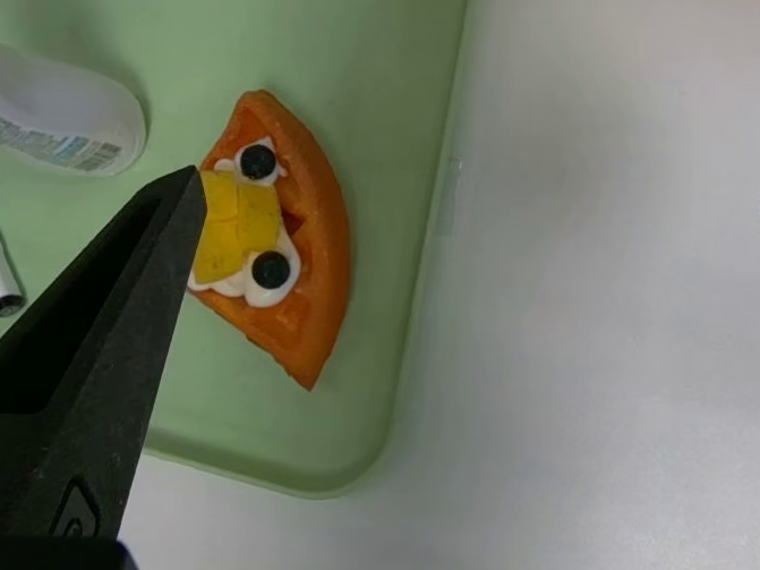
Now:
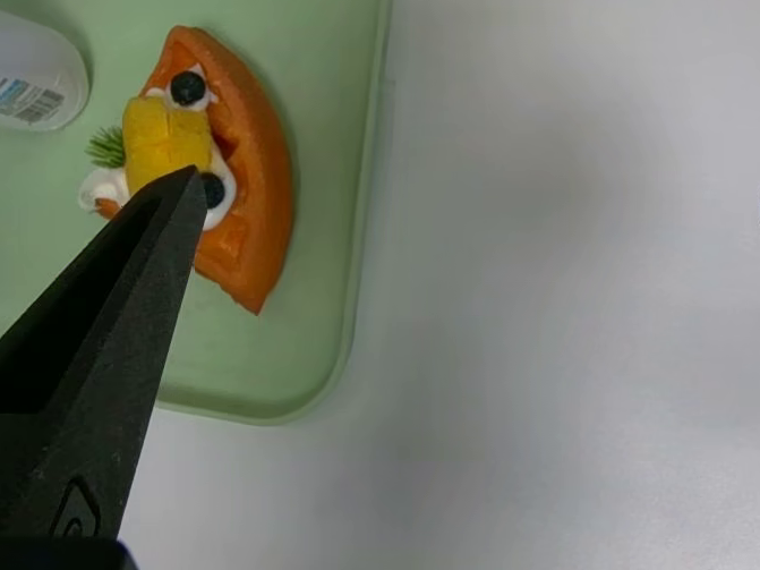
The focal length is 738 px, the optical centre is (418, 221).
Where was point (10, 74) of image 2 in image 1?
[71, 132]
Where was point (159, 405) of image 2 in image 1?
[205, 469]
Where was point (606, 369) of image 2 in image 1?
[662, 472]
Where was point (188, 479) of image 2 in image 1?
[230, 544]
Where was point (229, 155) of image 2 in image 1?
[294, 232]
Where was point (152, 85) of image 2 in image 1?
[220, 153]
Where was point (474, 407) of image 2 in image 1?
[525, 497]
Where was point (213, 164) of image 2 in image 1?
[279, 242]
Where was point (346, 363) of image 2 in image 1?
[397, 442]
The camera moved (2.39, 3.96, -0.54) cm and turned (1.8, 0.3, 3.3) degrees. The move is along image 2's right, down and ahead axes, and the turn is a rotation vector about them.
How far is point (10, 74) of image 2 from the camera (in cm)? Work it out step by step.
In image 1: (71, 132)
Lens distortion: small
With the camera's turn undone = (71, 132) rotated by (-1.8, -0.3, -3.3) degrees = (63, 175)
Disparity in y = 175 − 74 = 101 px
Pixels from centre = 175 − 221 = -46 px
Depth = (focal length × move down − pixels from centre × move ahead) ÷ disparity = (738 × 3.96 − (-46) × (-0.54)) ÷ 101 = (2922.48 − 24.84) ÷ 101 = 2897.64 ÷ 101 = 28.7 cm
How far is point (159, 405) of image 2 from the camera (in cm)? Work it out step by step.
In image 1: (205, 469)
Lens distortion: small
With the camera's turn undone = (205, 469) rotated by (-1.8, -0.3, -3.3) degrees = (214, 508)
Disparity in y = 508 − 405 = 103 px
Pixels from centre = 508 − 221 = 287 px
Depth = (focal length × move down − pixels from centre × move ahead) ÷ disparity = (738 × 3.96 − 287 × (-0.54)) ÷ 103 = (2922.48 − (-154.98)) ÷ 103 = 3077.46 ÷ 103 = 29.9 cm
